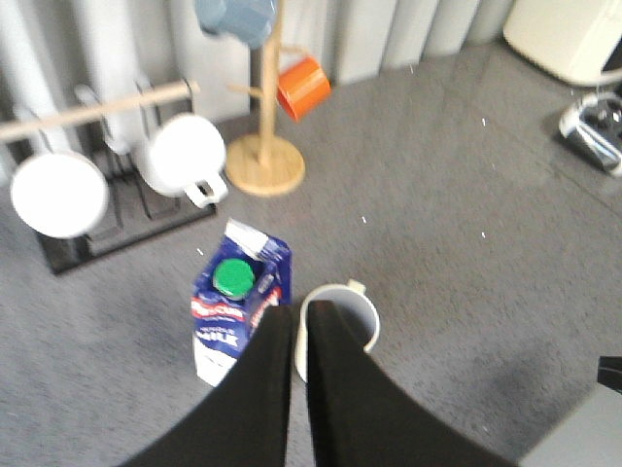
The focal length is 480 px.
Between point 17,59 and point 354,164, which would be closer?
point 17,59

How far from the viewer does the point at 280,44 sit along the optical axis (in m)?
0.590

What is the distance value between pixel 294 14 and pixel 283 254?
480mm

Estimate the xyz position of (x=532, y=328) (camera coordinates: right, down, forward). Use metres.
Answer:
(0.282, 0.148, 0.613)

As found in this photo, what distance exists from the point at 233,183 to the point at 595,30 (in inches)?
30.84

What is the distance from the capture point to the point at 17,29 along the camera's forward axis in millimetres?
546

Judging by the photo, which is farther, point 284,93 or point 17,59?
point 284,93

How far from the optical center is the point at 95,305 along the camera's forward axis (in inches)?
22.71

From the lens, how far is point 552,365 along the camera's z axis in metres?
0.580

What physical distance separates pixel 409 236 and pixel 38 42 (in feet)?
1.802

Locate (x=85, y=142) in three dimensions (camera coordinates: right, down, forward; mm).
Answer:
(-327, -100, 693)

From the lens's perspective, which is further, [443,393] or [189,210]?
[189,210]

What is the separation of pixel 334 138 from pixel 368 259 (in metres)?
0.258

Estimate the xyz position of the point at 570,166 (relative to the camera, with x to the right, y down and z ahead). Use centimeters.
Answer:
(45.3, -7.9, 84.2)

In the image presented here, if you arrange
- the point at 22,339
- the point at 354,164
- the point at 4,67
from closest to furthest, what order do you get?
the point at 22,339 < the point at 4,67 < the point at 354,164

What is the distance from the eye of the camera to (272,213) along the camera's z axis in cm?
71.7

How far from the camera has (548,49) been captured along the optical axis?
104.0 centimetres

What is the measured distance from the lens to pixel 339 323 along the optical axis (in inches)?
3.92

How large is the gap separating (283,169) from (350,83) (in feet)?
0.899

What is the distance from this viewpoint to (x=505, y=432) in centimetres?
52.2

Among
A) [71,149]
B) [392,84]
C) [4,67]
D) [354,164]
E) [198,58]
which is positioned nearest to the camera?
[4,67]

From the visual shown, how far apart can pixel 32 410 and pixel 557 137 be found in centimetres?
91.2

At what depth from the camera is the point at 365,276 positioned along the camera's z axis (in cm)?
65.5
